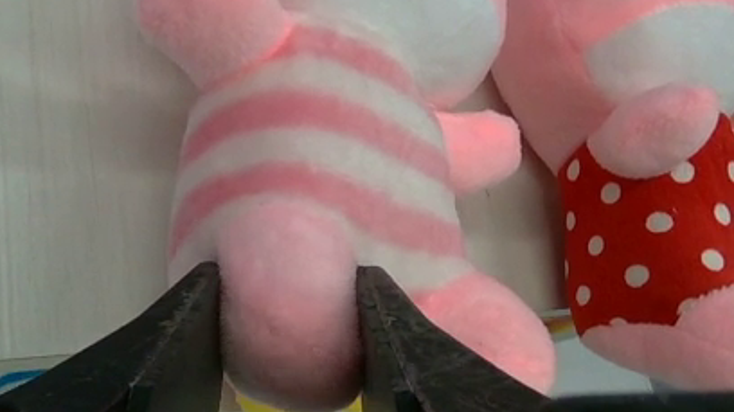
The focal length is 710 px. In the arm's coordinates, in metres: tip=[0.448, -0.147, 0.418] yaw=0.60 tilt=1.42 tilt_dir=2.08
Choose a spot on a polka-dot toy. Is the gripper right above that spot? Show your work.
Polka-dot toy: pixel (655, 225)
Where the gripper would land: (290, 275)
Offset right in the picture: about 0.136 m
Offset up in the picture: about 0.047 m
Picture right, in the arm's axes = (cos(yaw), sin(yaw)) = (cos(0.60), sin(0.60)) = (0.825, 0.565)
Picture up, in the arm's axes = (-sin(yaw), cos(yaw)) = (-0.565, 0.825)
Move = offset right * picture right + offset up * picture up = 0.136 * (0.825, 0.565) + 0.047 * (-0.565, 0.825) = (0.086, 0.116) m
Goal = tip + move = (0.448, -0.147) + (0.086, 0.116) = (0.534, -0.031) m
Distance to move = sqrt(0.086^2 + 0.116^2) = 0.144 m
Lined up (within 0.02 m)? 0.144 >= 0.02, so no
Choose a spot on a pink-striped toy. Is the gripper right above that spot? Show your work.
Pink-striped toy: pixel (313, 63)
Where the gripper would land: (290, 275)
Offset right in the picture: about -0.001 m
Offset up in the picture: about 0.048 m
Picture right, in the arm's axes = (cos(yaw), sin(yaw)) = (cos(0.60), sin(0.60)) = (0.825, 0.565)
Picture up, in the arm's axes = (-sin(yaw), cos(yaw)) = (-0.565, 0.825)
Move = offset right * picture right + offset up * picture up = -0.001 * (0.825, 0.565) + 0.048 * (-0.565, 0.825) = (-0.028, 0.039) m
Goal = tip + move = (0.448, -0.147) + (-0.028, 0.039) = (0.420, -0.108) m
Distance to move = sqrt((-0.028)^2 + 0.039^2) = 0.048 m
Lined up (within 0.02 m)? 0.048 >= 0.02, so no
